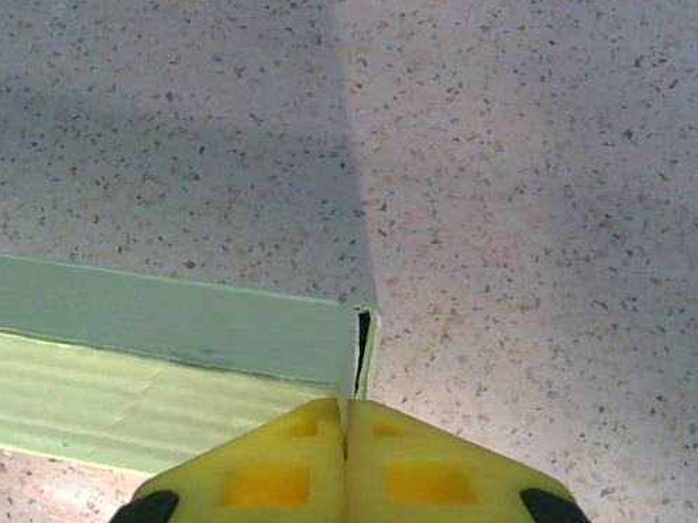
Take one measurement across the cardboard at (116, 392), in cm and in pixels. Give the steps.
Real size ≈ 4.0 cm
Edge pixels: (106, 465), (134, 274)
Size in the image = sqrt((134 - 106)^2 + (465 - 274)^2) = 193 px
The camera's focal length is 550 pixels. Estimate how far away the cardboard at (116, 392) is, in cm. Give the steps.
Depth = focal length * real size / size in the image = 550 * 4.0 / 193 = 11.4 cm
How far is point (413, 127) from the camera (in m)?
0.23
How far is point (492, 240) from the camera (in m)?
0.21
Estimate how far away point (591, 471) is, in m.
0.19
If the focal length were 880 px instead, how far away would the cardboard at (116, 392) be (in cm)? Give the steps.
Depth = focal length * real size / size in the image = 880 * 4.0 / 193 = 18.2 cm
